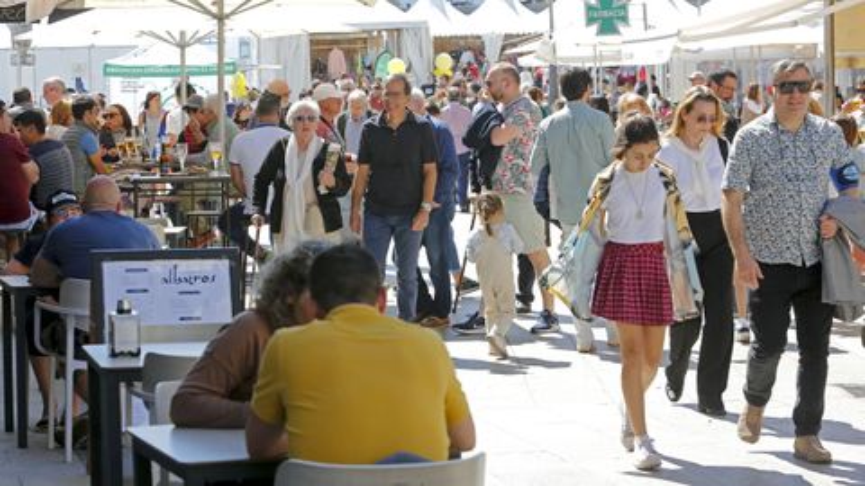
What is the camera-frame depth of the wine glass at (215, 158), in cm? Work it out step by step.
Edge pixels: (215, 142), (217, 170)
Real size across the view ≈ 24.3 cm
Apparent size = √((217 − 215)² + (170 − 142)²) = 28 px
Focal length ≈ 1890 px
Depth = focal length × real size ÷ apparent size = 1890 × 24.3 ÷ 28 = 1640.2 cm
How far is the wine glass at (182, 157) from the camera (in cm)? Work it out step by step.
Edge pixels: (181, 143), (181, 171)
Real size across the view ≈ 24.6 cm
Apparent size = 171 − 143 = 28 px
Depth = focal length × real size ÷ apparent size = 1890 × 24.6 ÷ 28 = 1660.5 cm
